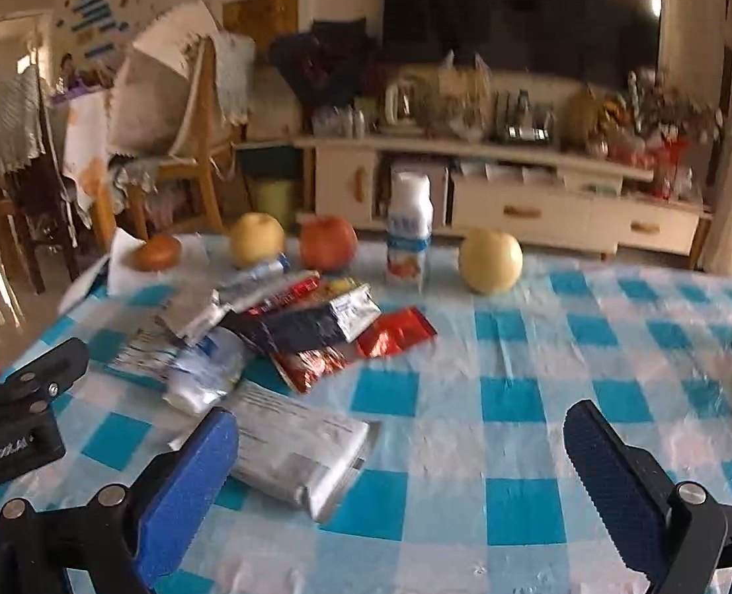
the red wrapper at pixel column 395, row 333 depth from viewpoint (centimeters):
39.3
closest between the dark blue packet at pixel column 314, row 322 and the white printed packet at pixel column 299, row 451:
white printed packet
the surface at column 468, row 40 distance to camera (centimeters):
138.3
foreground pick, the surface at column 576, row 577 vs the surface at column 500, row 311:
surface at column 576, row 577
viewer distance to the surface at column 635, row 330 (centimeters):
40.2
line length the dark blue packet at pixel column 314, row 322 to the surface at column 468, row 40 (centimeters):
157.6
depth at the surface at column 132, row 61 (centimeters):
108.3
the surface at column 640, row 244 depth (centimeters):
138.6
